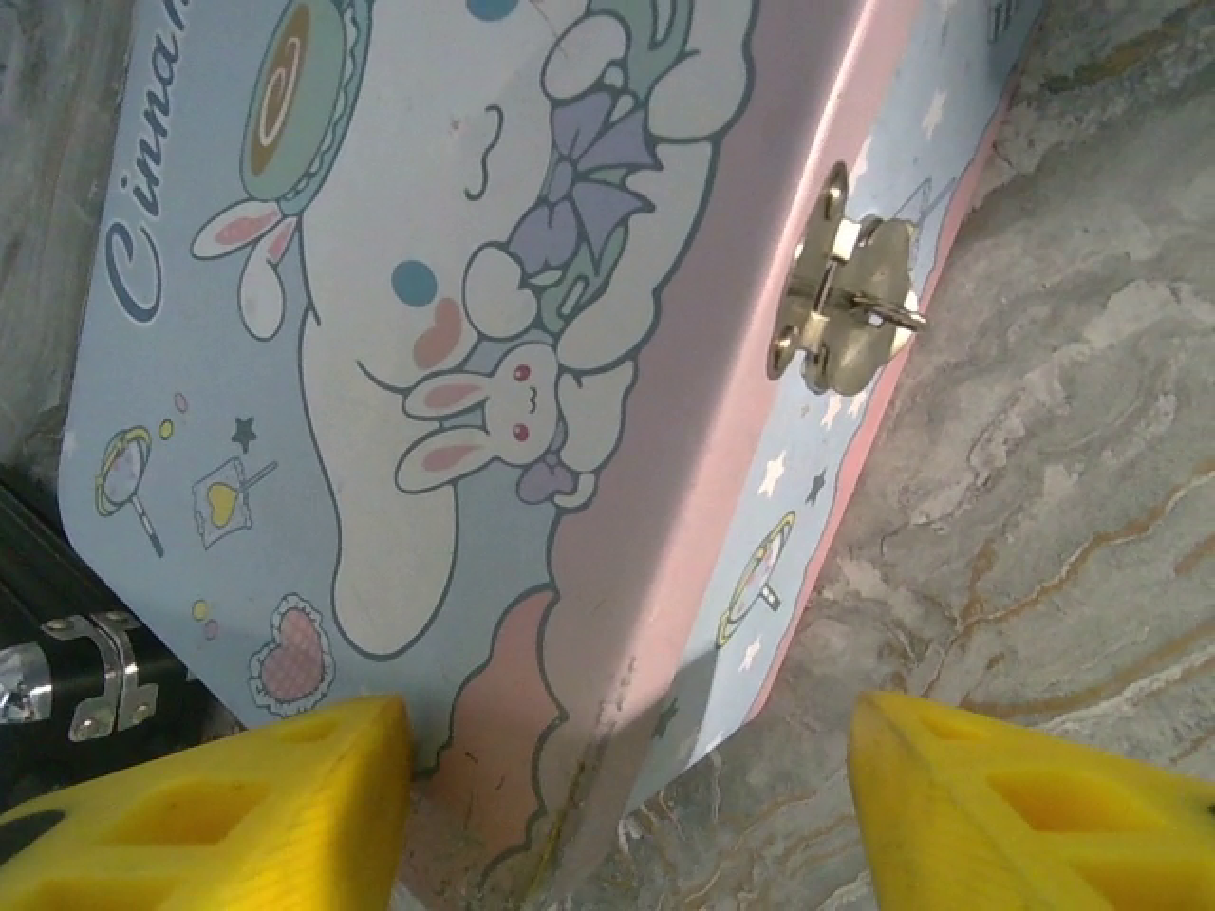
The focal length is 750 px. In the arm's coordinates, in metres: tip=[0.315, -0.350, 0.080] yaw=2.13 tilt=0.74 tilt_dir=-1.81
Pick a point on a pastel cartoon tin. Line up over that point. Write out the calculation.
Pastel cartoon tin: pixel (475, 323)
Going straight down, the gripper lands at: (627, 736)
Error right in the picture ≈ -0.010 m
Error up in the picture ≈ 0.050 m
Picture right, in the arm's axes = (cos(yaw), sin(yaw)) = (cos(2.13), sin(2.13)) = (-0.531, 0.848)
Picture up, in the arm's axes = (-sin(yaw), cos(yaw)) = (-0.848, -0.531)
Move = error right × picture right + error up × picture up = -0.010 × (-0.531, 0.848) + 0.050 × (-0.848, -0.531) = (-0.037, -0.035) m
New position = tip + move = (0.315, -0.350) + (-0.037, -0.035) = (0.278, -0.385) m
Length of the move = √((-0.037)² + (-0.035)²) = 0.051 m
Already lined up (within 0.02 m)? 0.051 ≥ 0.02, so no
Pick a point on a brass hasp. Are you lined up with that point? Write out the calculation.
Brass hasp: pixel (845, 304)
Going straight down, the gripper lands at: (627, 736)
Error right in the picture ≈ 0.027 m
Error up in the picture ≈ 0.052 m
Picture right, in the arm's axes = (cos(yaw), sin(yaw)) = (cos(2.13), sin(2.13)) = (-0.531, 0.848)
Picture up, in the arm's axes = (-sin(yaw), cos(yaw)) = (-0.848, -0.531)
Move = error right × picture right + error up × picture up = 0.027 × (-0.531, 0.848) + 0.052 × (-0.848, -0.531) = (-0.058, -0.005) m
New position = tip + move = (0.315, -0.350) + (-0.058, -0.005) = (0.257, -0.355) m
Length of the move = √((-0.058)² + (-0.005)²) = 0.058 m
Lined up (within 0.02 m)? 0.058 ≥ 0.02, so no
